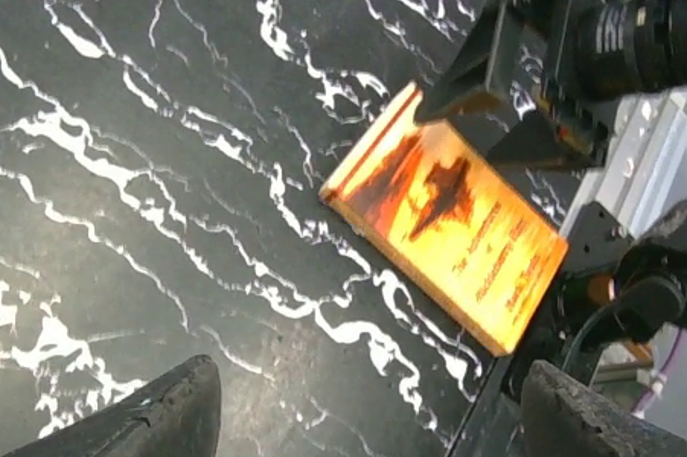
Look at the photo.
Along where the gripper points, the separation between its tips and the orange book is 10.2 inches.
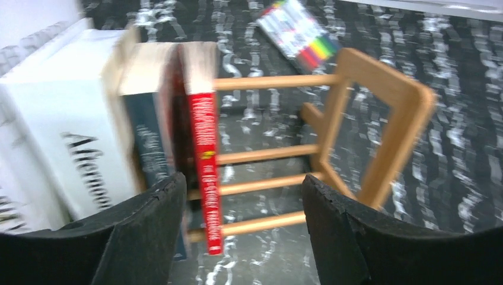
Along where the gripper points, the separation between its tips and the red book @ (198, 51) is 5.2 inches.
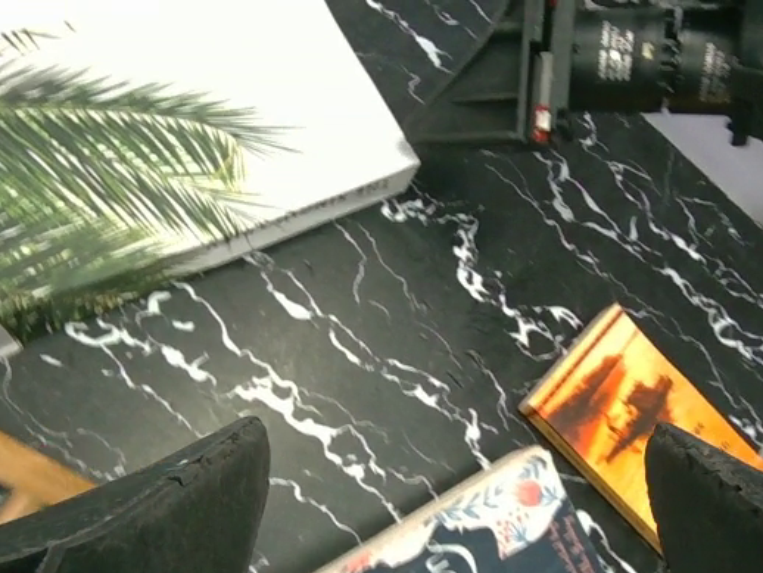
Along where the gripper points, the separation between its tips and the palm-leaf book @ (102, 143) is 9.0 inches.
